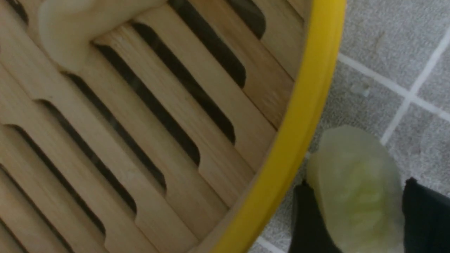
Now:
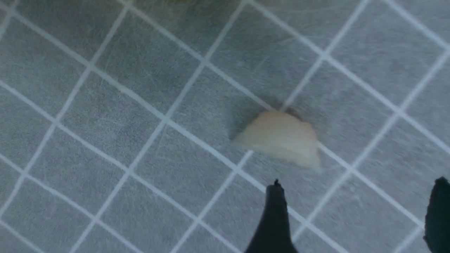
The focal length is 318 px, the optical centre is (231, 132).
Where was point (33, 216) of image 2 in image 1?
out of view
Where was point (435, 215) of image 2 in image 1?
on the gripper
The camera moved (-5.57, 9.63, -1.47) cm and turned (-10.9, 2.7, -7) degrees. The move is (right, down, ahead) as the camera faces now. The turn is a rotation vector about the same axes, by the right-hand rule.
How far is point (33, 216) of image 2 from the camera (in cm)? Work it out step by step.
Same point in image 1: out of view, so can't triangulate
Estimated depth ~ 19.7 cm
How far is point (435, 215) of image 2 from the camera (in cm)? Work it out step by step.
Same point in image 1: it moves with the camera, so can't triangulate
Estimated depth ~ 10.3 cm
